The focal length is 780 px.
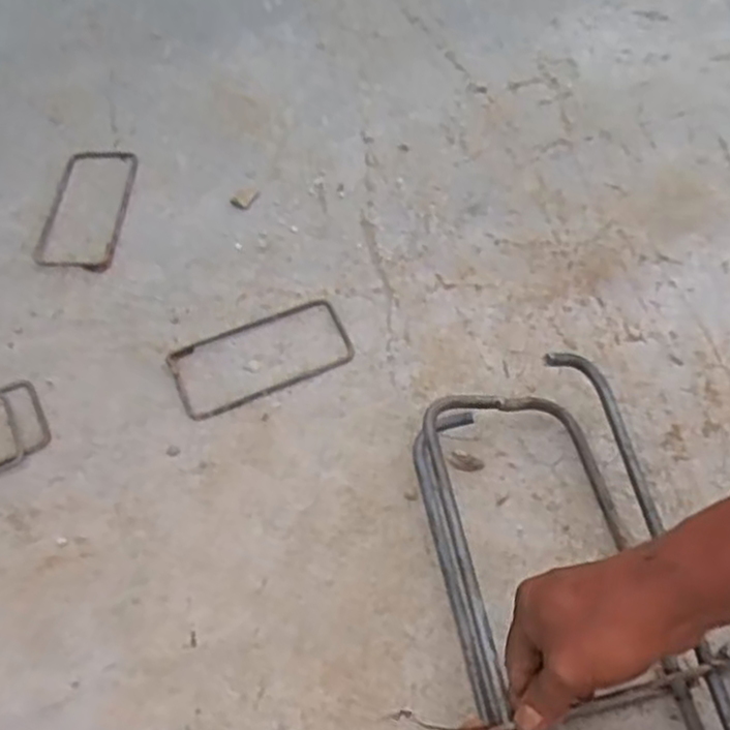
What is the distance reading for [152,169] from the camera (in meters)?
0.778

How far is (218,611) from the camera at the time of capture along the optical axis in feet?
1.792

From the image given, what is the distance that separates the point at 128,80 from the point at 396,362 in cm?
47.7

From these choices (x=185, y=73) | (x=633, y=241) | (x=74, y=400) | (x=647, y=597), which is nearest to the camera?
(x=647, y=597)

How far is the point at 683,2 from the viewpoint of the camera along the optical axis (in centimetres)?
93.1

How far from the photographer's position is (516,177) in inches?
30.29

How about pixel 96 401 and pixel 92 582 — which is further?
pixel 96 401

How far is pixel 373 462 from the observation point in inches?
23.77

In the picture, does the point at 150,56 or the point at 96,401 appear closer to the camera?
the point at 96,401

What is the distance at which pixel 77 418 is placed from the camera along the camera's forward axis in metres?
0.626

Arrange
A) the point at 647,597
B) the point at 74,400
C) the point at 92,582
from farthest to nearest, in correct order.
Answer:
the point at 74,400
the point at 92,582
the point at 647,597

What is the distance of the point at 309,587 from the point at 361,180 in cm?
40.0

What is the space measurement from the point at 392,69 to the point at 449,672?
24.88 inches

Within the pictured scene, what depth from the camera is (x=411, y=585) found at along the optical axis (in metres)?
0.550

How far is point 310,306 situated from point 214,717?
0.335 m

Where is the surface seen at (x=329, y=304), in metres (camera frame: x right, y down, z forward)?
(-0.031, -0.053, 0.685)

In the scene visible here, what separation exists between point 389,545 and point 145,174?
44.9 centimetres

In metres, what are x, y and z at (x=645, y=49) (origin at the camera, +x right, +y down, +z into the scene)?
(0.319, -0.359, 0.883)

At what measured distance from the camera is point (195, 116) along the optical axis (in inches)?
32.07

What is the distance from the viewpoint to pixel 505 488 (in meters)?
0.591

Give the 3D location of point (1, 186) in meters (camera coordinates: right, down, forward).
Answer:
(-0.361, -0.177, 0.773)

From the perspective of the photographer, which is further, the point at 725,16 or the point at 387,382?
the point at 725,16

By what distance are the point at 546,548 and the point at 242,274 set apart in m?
0.353
